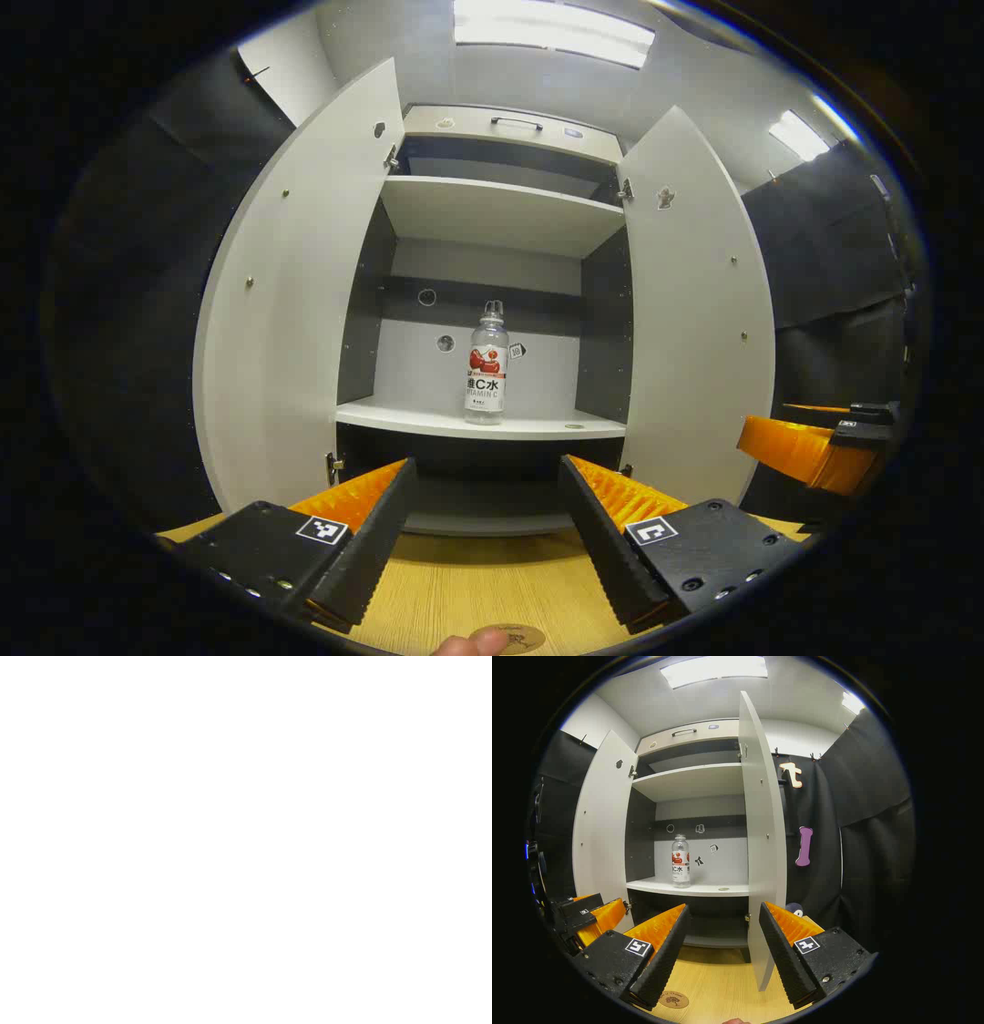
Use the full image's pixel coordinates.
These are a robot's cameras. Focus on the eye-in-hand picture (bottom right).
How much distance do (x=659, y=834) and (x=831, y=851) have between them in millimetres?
1246

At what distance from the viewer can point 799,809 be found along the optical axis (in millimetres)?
1168

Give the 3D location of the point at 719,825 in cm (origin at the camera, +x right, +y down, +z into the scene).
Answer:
(-9.3, -8.6, 83.8)

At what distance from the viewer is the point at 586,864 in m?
0.359

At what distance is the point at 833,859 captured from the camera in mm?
1151

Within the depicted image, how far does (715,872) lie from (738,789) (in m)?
0.483

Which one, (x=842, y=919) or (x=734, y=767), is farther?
(x=842, y=919)

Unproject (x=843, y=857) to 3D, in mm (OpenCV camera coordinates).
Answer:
(887, 153, 1151)

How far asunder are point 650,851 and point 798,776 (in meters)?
1.300

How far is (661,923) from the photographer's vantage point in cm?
9.5

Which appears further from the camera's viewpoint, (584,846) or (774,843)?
(584,846)

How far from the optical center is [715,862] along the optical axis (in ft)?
2.676

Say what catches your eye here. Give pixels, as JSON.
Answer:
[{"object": "round coaster", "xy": [673, 999]}]

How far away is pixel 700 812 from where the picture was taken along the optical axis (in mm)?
856

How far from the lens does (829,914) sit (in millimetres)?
1105

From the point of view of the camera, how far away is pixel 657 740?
59.8 cm

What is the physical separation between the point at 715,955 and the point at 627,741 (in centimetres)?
120.9

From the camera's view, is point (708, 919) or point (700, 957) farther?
point (708, 919)
